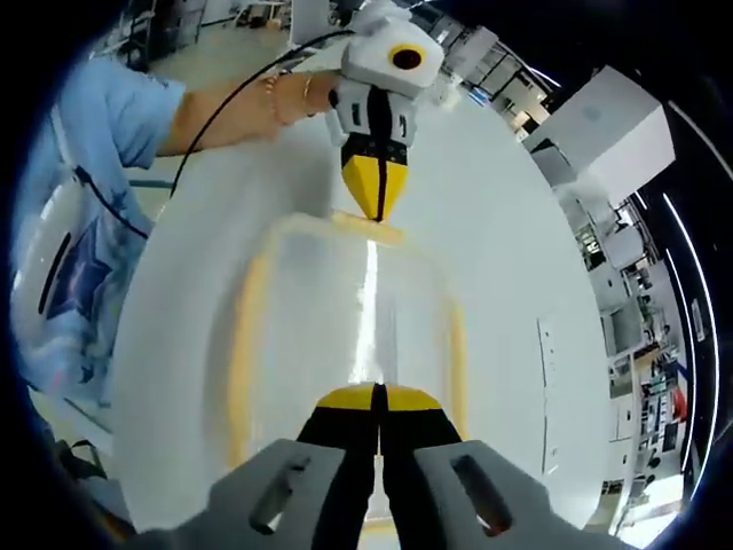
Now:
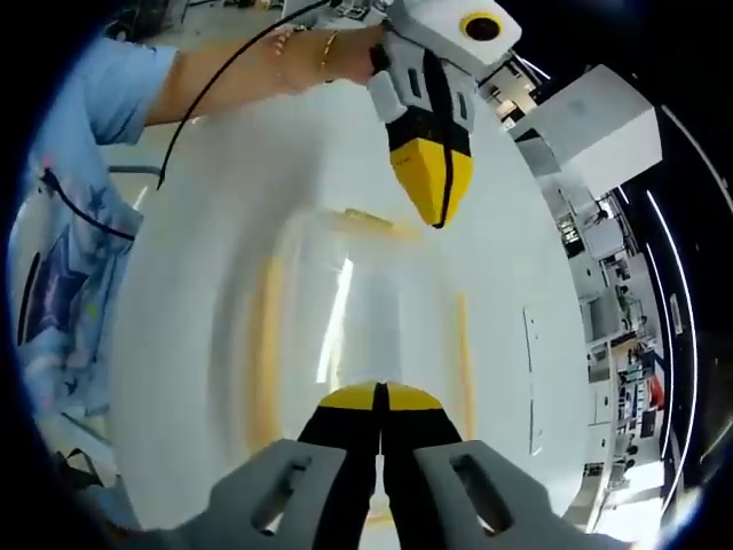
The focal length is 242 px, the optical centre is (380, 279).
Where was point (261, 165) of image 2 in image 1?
[265, 181]
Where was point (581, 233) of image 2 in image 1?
[601, 243]
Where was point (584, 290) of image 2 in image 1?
[606, 302]
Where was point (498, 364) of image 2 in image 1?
[508, 379]
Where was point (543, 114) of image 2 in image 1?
[556, 122]
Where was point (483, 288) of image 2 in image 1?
[493, 299]
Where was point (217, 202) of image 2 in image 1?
[222, 215]
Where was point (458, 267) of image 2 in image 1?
[465, 278]
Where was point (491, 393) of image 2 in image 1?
[500, 409]
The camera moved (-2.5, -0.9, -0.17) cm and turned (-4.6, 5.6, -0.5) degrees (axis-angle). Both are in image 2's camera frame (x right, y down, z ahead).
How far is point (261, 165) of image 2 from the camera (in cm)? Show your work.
In image 1: (265, 181)
Lens distortion: too large to triangulate
Depth by eye ≈ 21.1 cm
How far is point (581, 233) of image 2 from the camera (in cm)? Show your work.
In image 1: (601, 243)
Lens distortion: too large to triangulate
Depth by eye ≈ 174.4 cm
